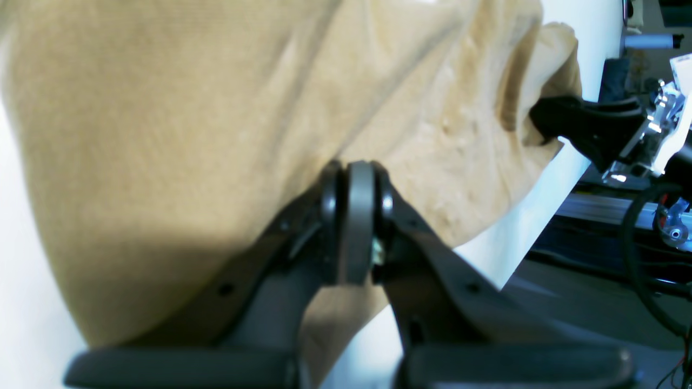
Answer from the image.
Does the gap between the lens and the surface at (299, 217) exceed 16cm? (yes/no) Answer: no
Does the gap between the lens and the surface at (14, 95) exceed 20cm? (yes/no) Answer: no
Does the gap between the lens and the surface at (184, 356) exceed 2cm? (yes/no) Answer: yes
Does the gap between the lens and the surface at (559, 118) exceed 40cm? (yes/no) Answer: no
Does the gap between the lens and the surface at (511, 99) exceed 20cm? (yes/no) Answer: yes
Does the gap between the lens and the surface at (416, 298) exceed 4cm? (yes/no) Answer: yes
